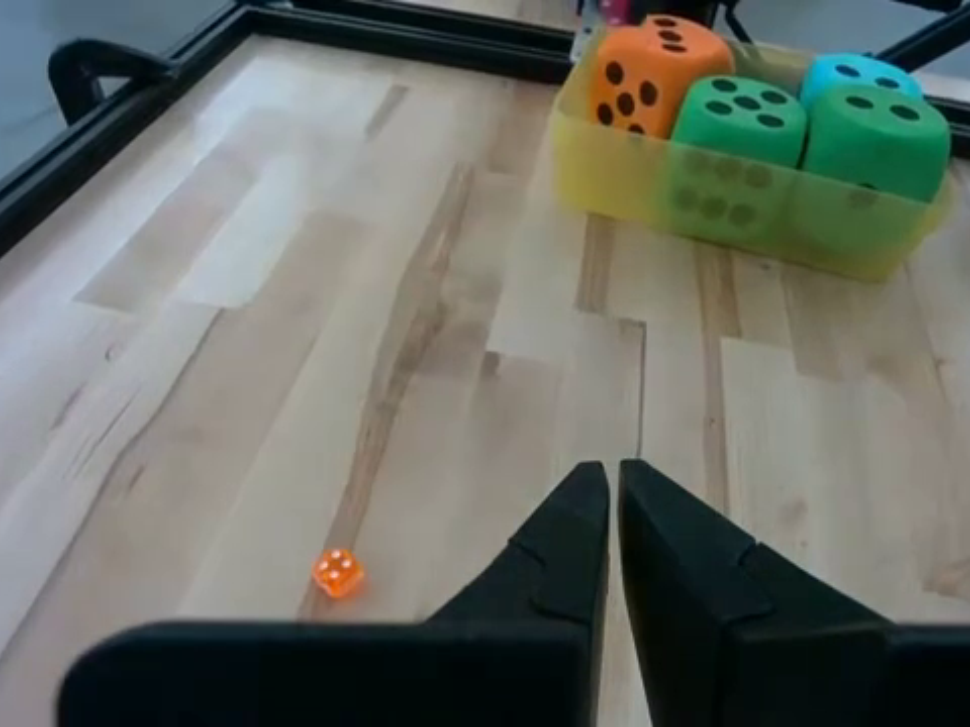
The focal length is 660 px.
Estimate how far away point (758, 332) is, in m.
0.394
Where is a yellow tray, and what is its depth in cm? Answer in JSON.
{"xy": [791, 231], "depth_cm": 42.3}
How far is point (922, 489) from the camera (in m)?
0.330
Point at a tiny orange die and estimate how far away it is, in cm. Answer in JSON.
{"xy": [336, 572], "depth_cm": 25.7}
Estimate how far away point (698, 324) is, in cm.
39.2
